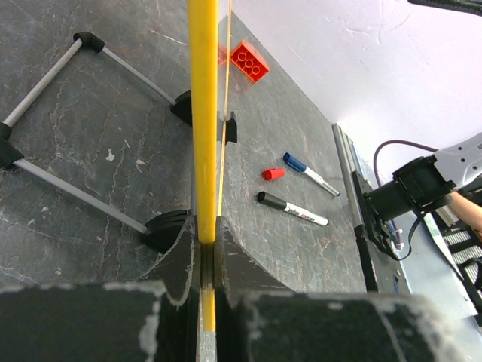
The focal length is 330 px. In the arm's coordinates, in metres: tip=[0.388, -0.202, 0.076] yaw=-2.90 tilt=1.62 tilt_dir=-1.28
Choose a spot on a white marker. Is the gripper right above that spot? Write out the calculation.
White marker: at (269, 200)
Where the gripper would land: (134, 278)
Gap right in the image ≈ 0.135 m
Gap up in the image ≈ 0.134 m
Image right, in the arm's axes = (cos(yaw), sin(yaw)) = (cos(-2.90), sin(-2.90)) = (-0.971, -0.239)
Image up, in the arm's axes = (-sin(yaw), cos(yaw)) = (0.239, -0.971)
Move = gap right × image right + gap up × image up = 0.135 × (-0.971, -0.239) + 0.134 × (0.239, -0.971) = (-0.099, -0.162) m
Goal = tip + move = (0.388, -0.202) + (-0.099, -0.162) = (0.289, -0.364) m
Distance to move = √((-0.099)² + (-0.162)²) = 0.190 m
Lined up (within 0.02 m)? 0.190 ≥ 0.02, so no
